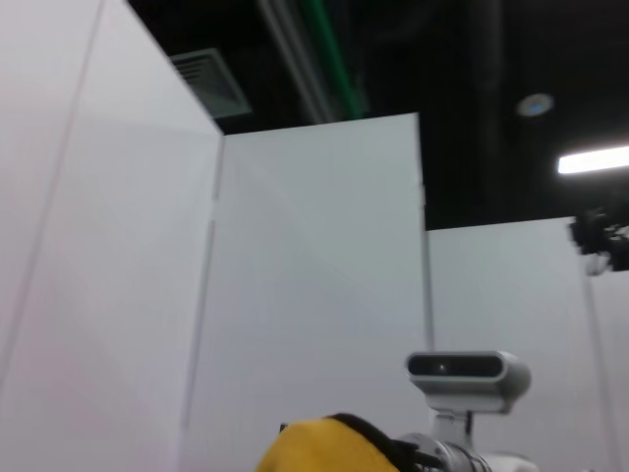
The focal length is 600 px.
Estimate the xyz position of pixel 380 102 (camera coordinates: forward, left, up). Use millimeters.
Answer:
(3826, -465, 868)

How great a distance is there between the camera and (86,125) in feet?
2.828

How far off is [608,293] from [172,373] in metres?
1.005

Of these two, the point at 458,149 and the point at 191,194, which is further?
the point at 458,149

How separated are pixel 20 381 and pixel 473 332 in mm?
1115

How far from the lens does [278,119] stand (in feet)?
12.783

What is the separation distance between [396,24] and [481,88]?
698 mm

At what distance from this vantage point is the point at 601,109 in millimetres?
3780

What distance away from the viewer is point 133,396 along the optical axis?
90.0 cm

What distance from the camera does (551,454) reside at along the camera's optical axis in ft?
4.089

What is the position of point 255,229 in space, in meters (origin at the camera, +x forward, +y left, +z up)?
(1.205, 0.107, 0.018)

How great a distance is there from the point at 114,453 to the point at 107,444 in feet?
0.072

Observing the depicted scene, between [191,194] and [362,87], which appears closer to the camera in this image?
[191,194]

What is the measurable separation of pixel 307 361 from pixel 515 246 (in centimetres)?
83.2

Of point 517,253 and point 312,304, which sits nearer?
point 312,304

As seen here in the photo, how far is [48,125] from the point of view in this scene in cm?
78.3

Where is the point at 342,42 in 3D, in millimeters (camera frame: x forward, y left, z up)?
(3466, -199, 1130)

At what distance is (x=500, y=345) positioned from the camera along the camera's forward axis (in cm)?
146.1

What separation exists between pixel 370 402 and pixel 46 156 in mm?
607

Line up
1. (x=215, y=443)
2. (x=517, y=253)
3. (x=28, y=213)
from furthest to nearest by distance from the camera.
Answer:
(x=517, y=253)
(x=215, y=443)
(x=28, y=213)

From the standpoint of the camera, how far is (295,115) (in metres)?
3.856

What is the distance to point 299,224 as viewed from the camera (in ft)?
3.888

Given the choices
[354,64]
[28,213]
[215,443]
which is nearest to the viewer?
[28,213]
